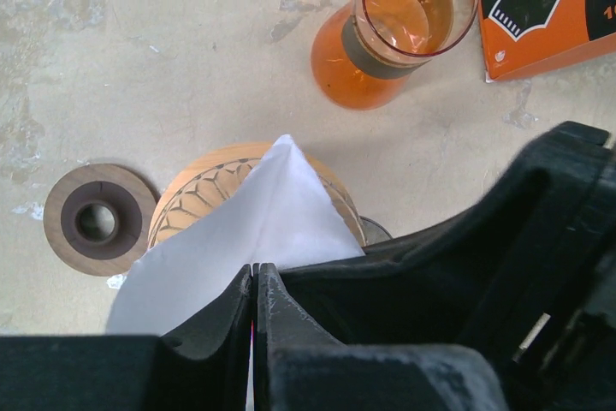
How much approach distance remains between the fingertips and the orange carafe near 382,36? A rough figure will do.
Answer: Roughly 16 centimetres.
How far is the orange carafe near 382,36 laterally from where the fingertips are? A rough figure will do.
Answer: Best guess: 7 centimetres to the right.
Say whether the arm needs to shift left or right to align with the orange-black filter box near 542,34.
Answer: My answer: right.
How far away along the pointing direction is the orange-black filter box near 542,34 from the gripper fingertips? A rough figure will do.
Answer: 22 centimetres in the pointing direction.
